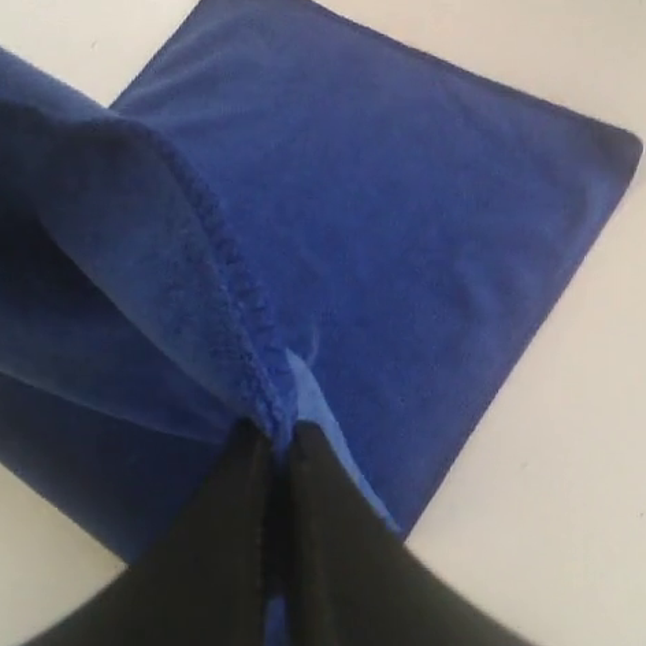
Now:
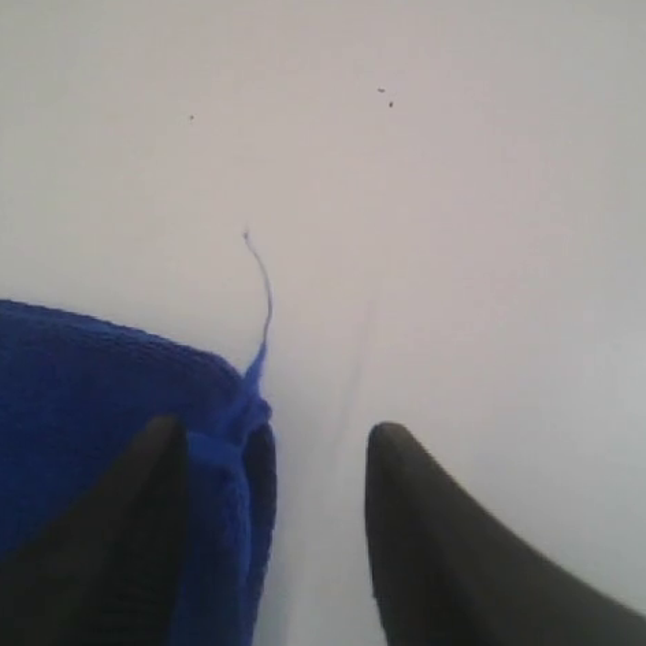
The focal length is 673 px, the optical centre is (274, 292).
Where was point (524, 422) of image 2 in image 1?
out of view
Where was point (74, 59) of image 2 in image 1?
out of view
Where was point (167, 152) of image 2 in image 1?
[620, 21]
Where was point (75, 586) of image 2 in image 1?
on the gripper
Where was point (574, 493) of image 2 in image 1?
out of view
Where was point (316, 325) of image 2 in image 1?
out of view
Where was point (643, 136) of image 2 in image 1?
out of view
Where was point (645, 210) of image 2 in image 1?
out of view
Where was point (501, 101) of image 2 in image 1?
out of view
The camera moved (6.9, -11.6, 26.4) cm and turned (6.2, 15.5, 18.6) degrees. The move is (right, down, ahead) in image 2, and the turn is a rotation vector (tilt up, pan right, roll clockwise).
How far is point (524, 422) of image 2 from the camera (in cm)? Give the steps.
In image 1: out of view, so can't triangulate
Depth ≈ 16.8 cm
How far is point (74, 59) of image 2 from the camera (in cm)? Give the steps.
In image 1: out of view, so can't triangulate
Depth ≈ 22.4 cm
